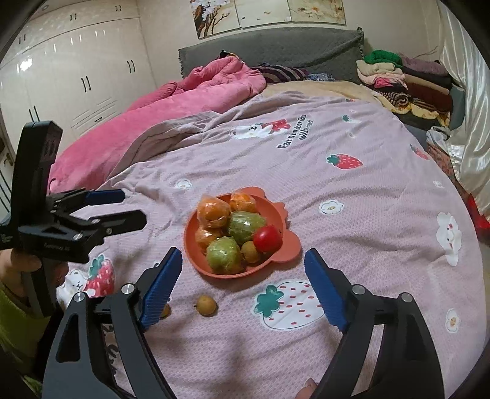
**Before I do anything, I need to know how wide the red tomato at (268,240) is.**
3.2 centimeters.

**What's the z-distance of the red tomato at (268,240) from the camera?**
19.9 centimeters.

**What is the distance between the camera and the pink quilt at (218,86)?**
75.3 centimeters.

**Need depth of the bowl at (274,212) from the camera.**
25.5 centimeters.

